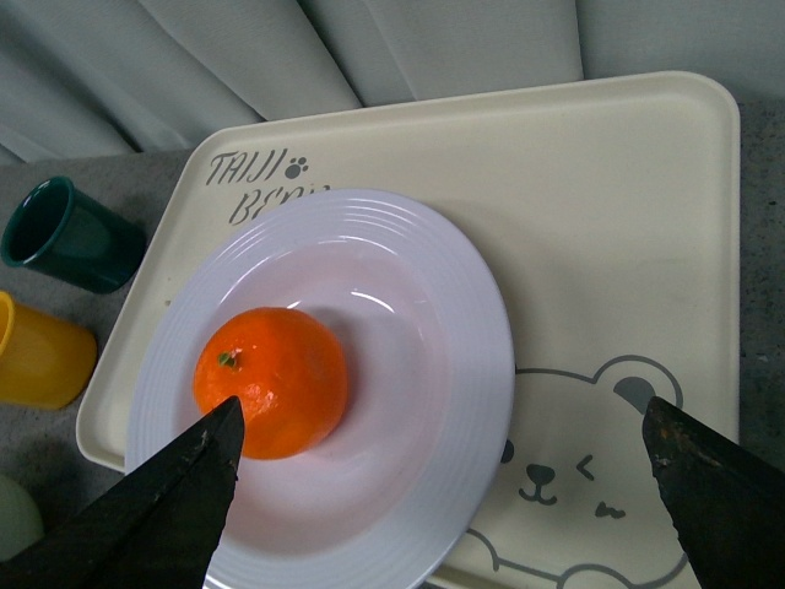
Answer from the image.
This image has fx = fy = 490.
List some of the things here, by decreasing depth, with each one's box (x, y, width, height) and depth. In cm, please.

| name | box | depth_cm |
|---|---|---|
| gray curtain | [0, 0, 785, 163] | 39.8 |
| yellow cup | [0, 291, 97, 118] | 35.0 |
| green cup | [0, 177, 146, 116] | 34.5 |
| white plate | [126, 190, 388, 399] | 26.2 |
| cream tray | [77, 72, 663, 517] | 24.6 |
| orange tangerine | [193, 307, 155, 152] | 21.9 |

